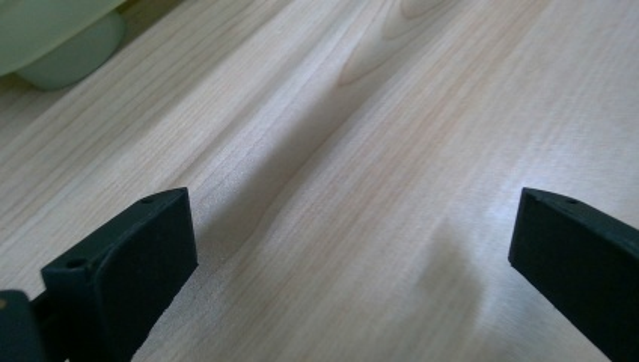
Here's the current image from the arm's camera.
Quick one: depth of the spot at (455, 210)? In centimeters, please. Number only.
11.7
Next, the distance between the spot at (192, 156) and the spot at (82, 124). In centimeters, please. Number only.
4.9
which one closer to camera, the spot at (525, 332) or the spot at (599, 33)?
spot at (525, 332)
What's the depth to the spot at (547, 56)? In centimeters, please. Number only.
13.8
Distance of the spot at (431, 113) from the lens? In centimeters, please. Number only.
13.0
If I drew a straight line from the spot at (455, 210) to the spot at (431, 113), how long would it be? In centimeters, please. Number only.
4.0
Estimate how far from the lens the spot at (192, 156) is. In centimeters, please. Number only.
12.5
